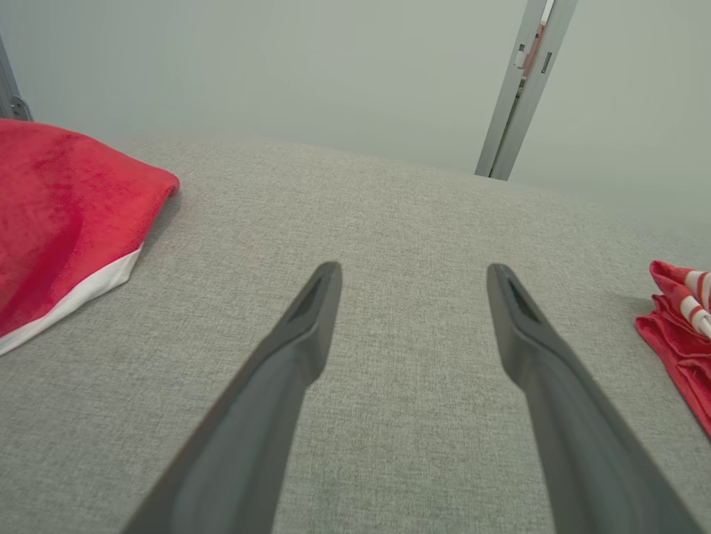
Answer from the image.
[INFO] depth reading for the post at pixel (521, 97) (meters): 0.64
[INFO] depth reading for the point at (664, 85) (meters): 0.57
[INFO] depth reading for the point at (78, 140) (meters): 0.27
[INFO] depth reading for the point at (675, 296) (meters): 0.22
